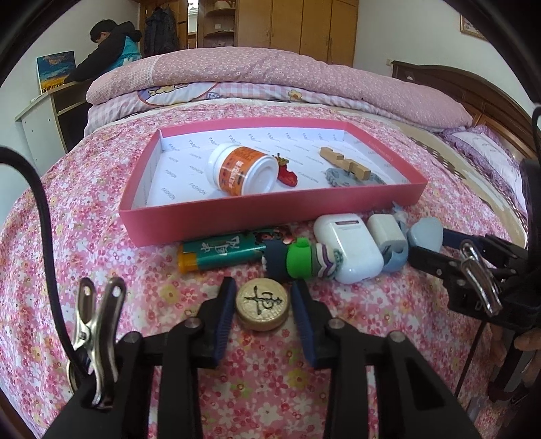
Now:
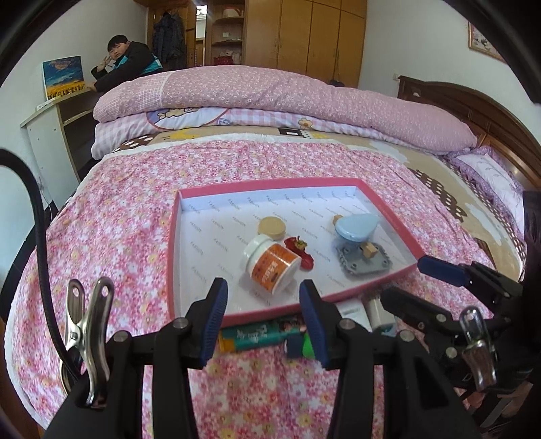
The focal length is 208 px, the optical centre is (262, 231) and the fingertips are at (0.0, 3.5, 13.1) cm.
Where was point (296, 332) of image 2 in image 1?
[278, 244]
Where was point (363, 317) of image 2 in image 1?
[363, 230]
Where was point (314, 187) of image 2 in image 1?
[300, 128]
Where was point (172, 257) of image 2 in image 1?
[140, 176]
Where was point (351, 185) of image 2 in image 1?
[340, 129]
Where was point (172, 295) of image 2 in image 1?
[131, 207]
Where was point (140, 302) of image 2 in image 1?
[103, 226]
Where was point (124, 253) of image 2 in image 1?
[97, 183]
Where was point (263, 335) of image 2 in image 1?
[234, 248]
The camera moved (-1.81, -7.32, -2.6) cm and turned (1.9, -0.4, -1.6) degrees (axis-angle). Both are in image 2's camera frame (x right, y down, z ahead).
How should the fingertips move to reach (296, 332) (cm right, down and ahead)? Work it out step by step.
In image 1: (278, 244)
Lens distortion: too large to triangulate
Depth: about 16.1 cm
Right of the camera: about 2.9 cm
Down from the camera: about 8.6 cm
Offset = (right, down, depth) - fingertips = (2.9, 8.6, 16.1) - (0.0, 3.5, 13.1) = (2.9, 5.1, 3.0) cm
Would closing now pinch that exact spot? no
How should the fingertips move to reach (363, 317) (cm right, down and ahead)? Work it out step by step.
In image 1: (363, 230)
Lens distortion: too large to triangulate
Depth: about 16.3 cm
Right of the camera: about 9.3 cm
Down from the camera: about 7.9 cm
Offset = (right, down, depth) - fingertips = (9.3, 7.9, 16.3) - (0.0, 3.5, 13.1) = (9.3, 4.4, 3.2) cm
Would closing now pinch that exact spot? no
